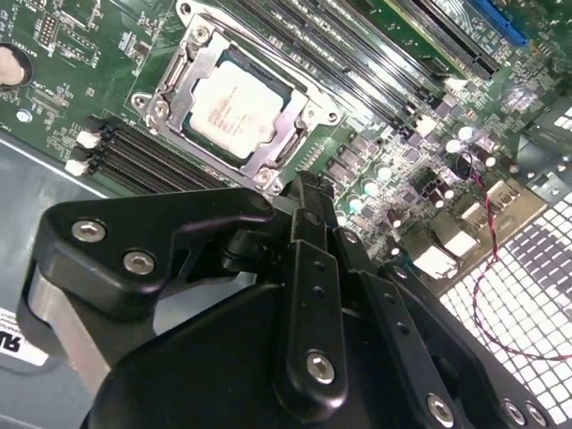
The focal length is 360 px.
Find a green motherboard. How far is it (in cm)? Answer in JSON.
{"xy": [430, 85], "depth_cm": 19.0}
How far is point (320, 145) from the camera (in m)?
0.21
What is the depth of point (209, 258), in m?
0.10
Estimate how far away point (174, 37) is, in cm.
18.3
